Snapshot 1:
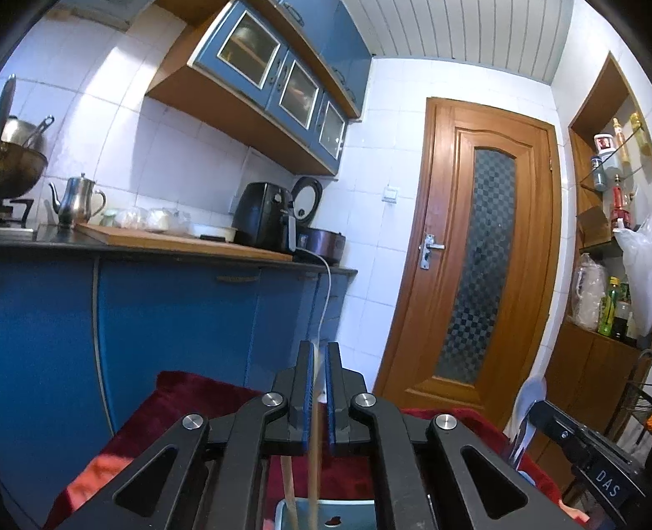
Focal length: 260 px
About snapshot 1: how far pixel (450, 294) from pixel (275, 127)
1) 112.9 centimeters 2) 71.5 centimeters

1) 112.9 centimeters

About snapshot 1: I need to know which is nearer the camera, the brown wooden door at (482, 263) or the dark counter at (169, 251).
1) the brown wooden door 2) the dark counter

2) the dark counter

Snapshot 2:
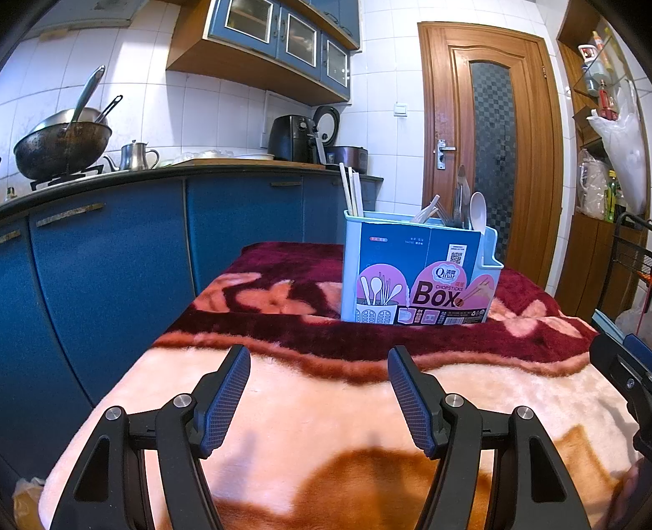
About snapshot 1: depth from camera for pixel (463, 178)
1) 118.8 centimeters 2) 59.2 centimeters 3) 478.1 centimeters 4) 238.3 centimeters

1) 118.8 centimeters

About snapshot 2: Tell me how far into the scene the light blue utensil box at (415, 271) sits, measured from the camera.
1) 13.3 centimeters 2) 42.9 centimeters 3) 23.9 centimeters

3) 23.9 centimeters

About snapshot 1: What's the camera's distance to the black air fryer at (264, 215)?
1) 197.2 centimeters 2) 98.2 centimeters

2) 98.2 centimeters

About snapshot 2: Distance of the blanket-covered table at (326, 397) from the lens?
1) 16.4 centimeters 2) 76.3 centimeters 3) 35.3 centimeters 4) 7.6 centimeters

1) 16.4 centimeters

